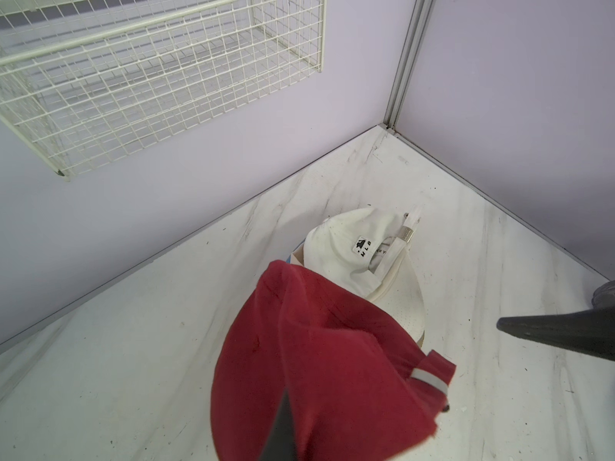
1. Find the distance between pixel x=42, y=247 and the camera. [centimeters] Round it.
39
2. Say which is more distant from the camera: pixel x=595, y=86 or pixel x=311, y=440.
pixel x=595, y=86
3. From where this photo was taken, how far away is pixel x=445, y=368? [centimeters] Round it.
18
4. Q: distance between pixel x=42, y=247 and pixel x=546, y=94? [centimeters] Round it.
90
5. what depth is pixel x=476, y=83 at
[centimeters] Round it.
57
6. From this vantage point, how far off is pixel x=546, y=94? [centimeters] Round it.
49
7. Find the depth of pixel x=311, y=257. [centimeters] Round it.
39
